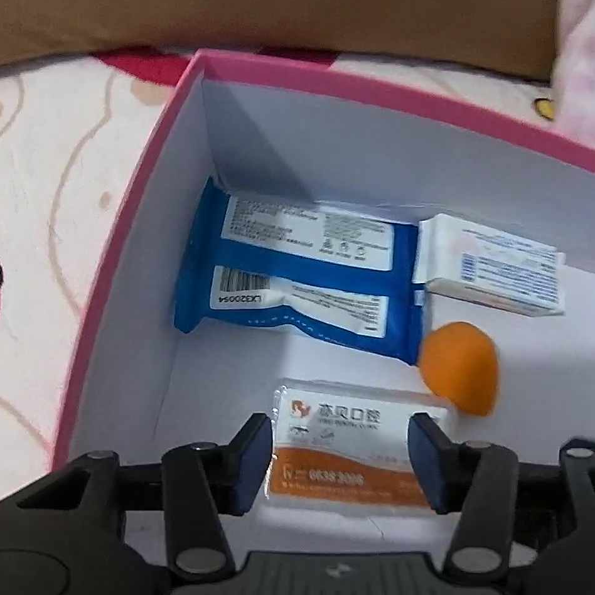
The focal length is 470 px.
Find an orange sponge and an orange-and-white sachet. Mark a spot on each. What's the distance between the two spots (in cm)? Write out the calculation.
Orange sponge: at (459, 377), depth ≈ 22.3 cm
Orange-and-white sachet: at (352, 449), depth ≈ 20.4 cm
Difference in the image plane ≈ 6.0 cm
Depth difference = 22.3 - 20.4 = 1.9 cm
Distance = √(difference in the image plane² + depth difference²) = √(6.0² + 1.9²) = 6.3 cm
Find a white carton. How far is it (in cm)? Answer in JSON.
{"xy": [493, 270], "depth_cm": 24.9}
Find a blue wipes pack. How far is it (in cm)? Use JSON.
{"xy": [299, 278], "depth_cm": 23.4}
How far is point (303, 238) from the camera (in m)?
0.239
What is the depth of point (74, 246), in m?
0.245
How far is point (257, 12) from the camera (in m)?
0.251
